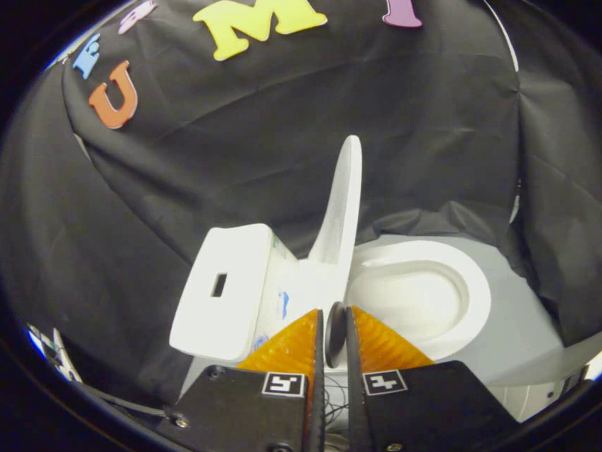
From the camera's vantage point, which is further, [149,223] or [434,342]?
[149,223]

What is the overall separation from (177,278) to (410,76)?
1.607 meters

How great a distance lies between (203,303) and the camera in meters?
0.424

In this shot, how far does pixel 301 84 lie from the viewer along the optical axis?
2.133 ft

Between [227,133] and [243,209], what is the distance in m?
0.479

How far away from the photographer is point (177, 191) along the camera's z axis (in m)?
1.084

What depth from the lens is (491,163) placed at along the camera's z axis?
0.675m

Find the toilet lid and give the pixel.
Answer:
(341, 210)

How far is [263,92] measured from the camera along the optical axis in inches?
26.77

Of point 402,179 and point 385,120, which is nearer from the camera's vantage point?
point 385,120

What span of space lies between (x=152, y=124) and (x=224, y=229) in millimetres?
738

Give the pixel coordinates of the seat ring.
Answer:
[476, 303]

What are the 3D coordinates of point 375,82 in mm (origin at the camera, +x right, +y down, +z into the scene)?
(236, -574, 614)

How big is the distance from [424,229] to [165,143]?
1.396 meters

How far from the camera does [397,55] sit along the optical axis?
504 millimetres

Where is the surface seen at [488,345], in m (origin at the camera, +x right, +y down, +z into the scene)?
(0.660, 0.521, 0.501)

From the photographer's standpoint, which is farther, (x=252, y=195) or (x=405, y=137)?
(x=252, y=195)

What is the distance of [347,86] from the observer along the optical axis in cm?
64.0

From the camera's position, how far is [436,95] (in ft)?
1.973
